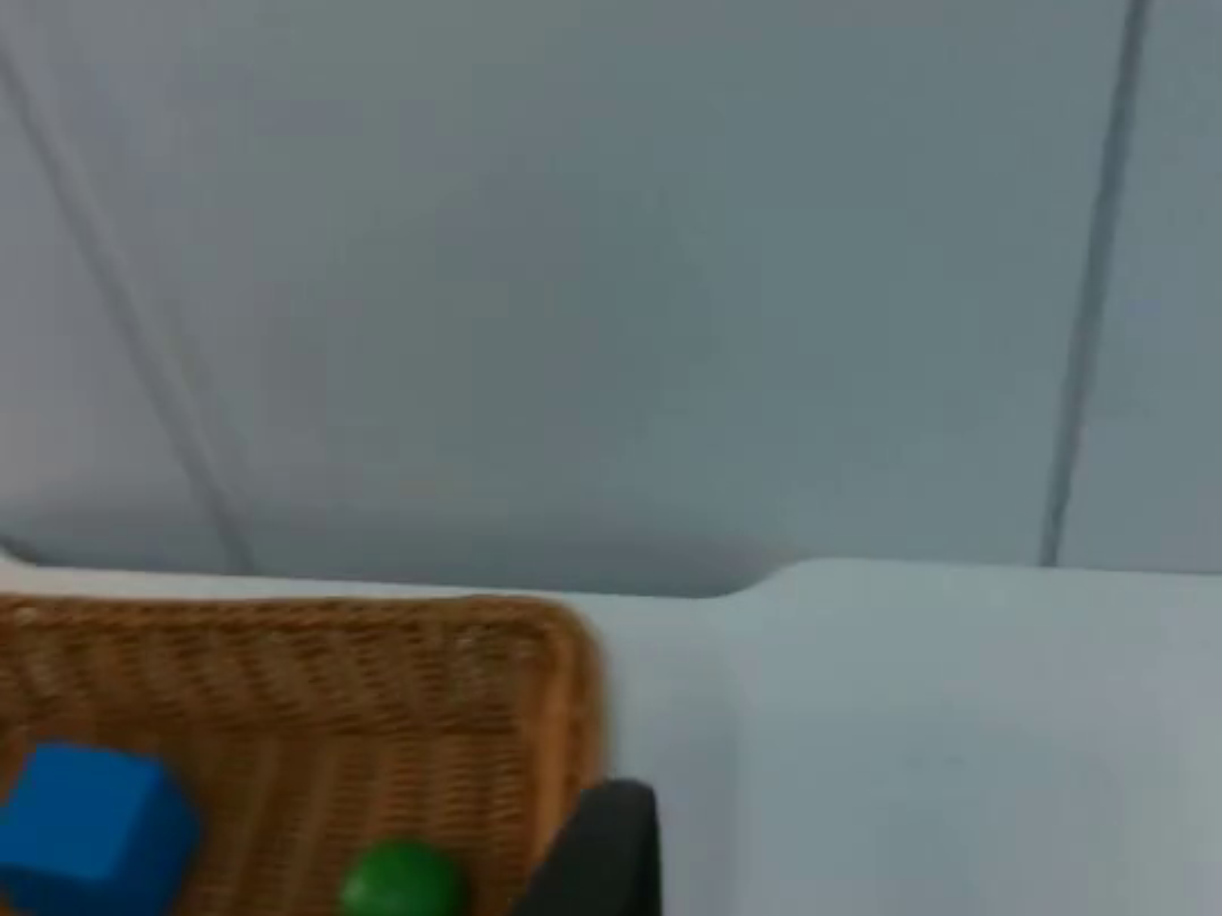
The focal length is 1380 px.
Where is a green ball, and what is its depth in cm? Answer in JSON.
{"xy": [404, 894], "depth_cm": 49.0}
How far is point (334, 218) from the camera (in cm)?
53.0
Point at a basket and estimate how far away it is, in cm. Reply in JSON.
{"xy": [325, 728], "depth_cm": 58.7}
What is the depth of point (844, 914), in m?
0.528
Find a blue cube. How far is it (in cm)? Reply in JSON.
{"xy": [98, 824], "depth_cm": 49.8}
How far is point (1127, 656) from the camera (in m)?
0.607
